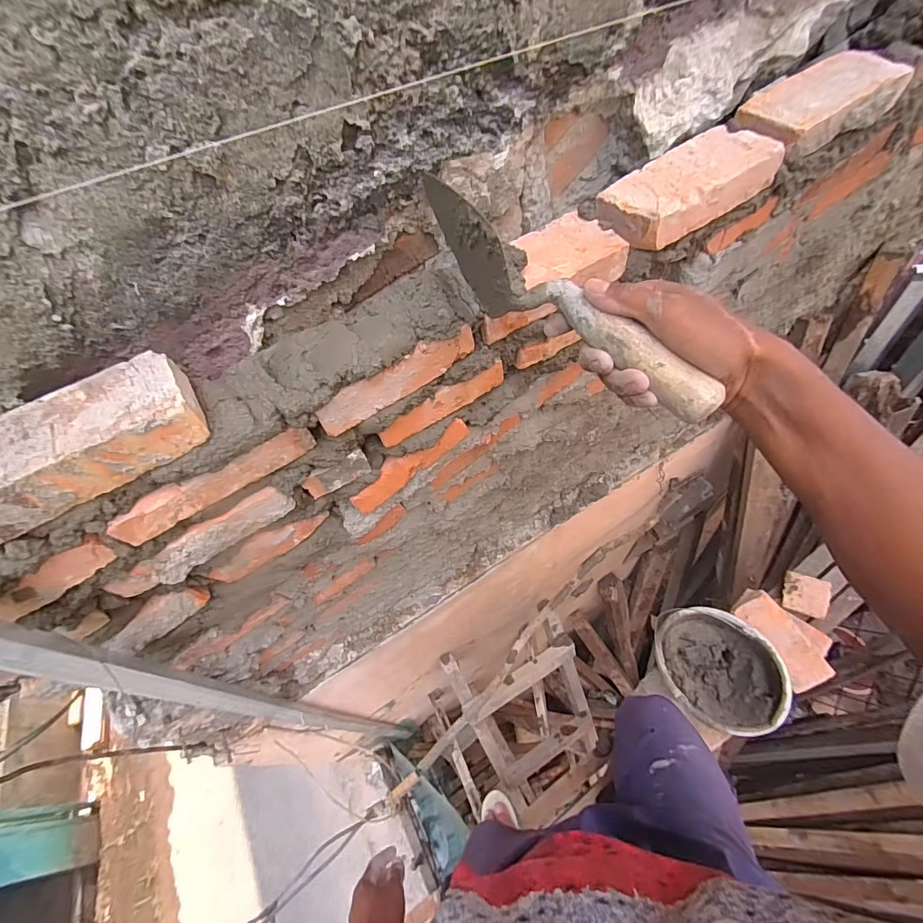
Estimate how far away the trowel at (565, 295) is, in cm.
32.9
